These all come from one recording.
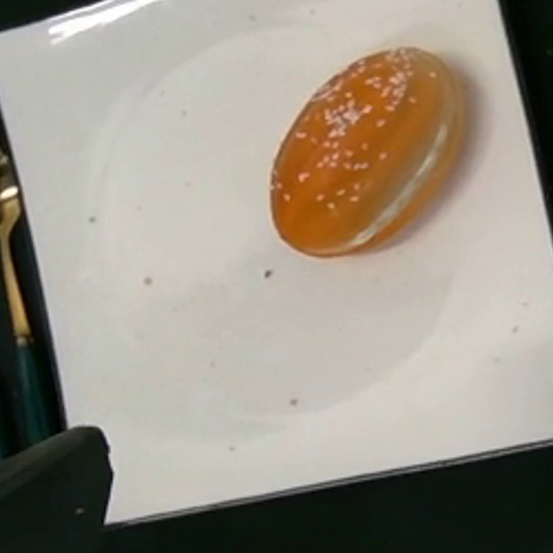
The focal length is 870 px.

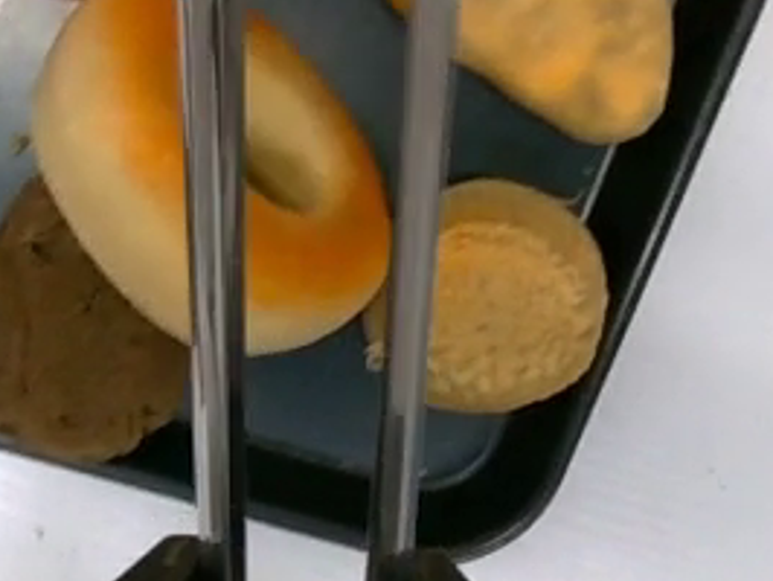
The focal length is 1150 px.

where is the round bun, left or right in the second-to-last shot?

right

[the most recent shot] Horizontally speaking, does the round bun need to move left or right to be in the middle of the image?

right

